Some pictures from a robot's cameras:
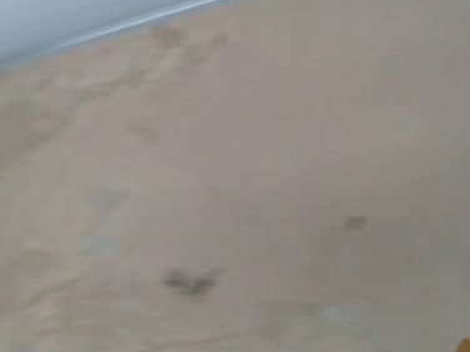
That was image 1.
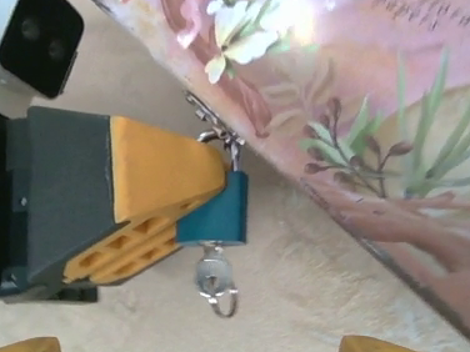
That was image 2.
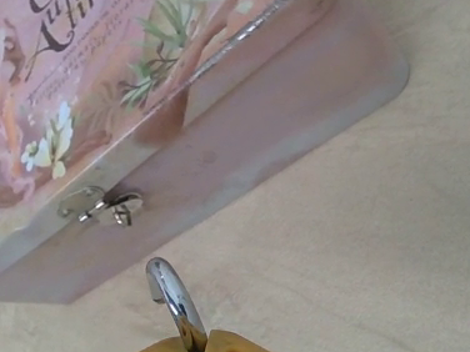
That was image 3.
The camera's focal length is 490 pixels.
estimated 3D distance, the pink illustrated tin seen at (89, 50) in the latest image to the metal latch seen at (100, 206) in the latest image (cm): 6.2
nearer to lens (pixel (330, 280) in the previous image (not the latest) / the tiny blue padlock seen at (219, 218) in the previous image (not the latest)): tiny blue padlock seen at (219, 218) in the previous image (not the latest)
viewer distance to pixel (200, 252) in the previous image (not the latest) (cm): 24.1
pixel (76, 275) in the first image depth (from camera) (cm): 30.4
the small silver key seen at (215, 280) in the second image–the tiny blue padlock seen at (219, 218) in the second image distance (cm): 2.0
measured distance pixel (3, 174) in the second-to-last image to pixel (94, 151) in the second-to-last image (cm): 4.0
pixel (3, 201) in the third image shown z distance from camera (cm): 20.6
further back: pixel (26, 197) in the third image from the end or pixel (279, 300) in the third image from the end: pixel (26, 197) in the third image from the end
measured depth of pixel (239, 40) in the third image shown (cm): 14.5
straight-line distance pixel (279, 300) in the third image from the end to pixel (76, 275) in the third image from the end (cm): 13.0
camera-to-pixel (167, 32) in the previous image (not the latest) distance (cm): 17.2
